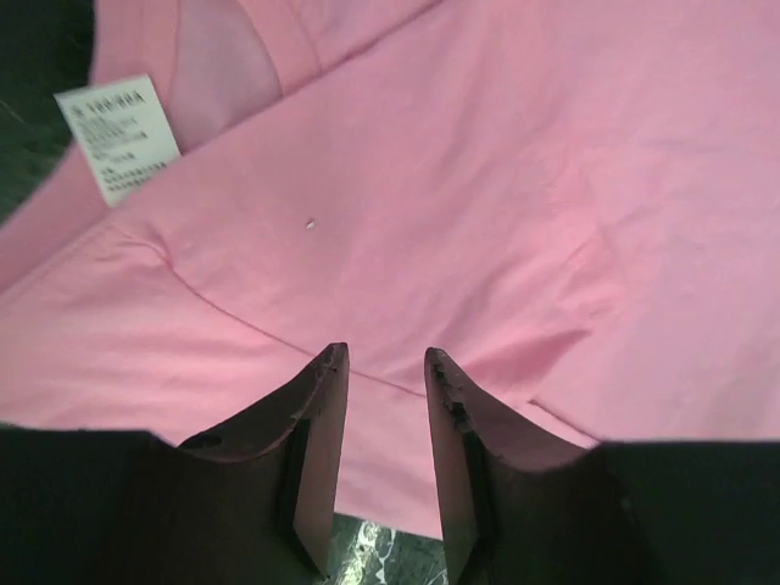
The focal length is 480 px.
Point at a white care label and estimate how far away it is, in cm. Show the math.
Position in the image: (115, 140)
Opposite edges: (83, 151), (163, 111)
Size in pixels = √((163 - 83)² + (151 - 111)²) = 89 px
True size ≈ 3.1 cm
Distance = focal length × true size / size in pixels = 480 × 3.1 / 89 = 16.7 cm
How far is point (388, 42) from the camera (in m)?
0.182
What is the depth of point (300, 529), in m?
0.071
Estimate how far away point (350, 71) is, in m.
0.182
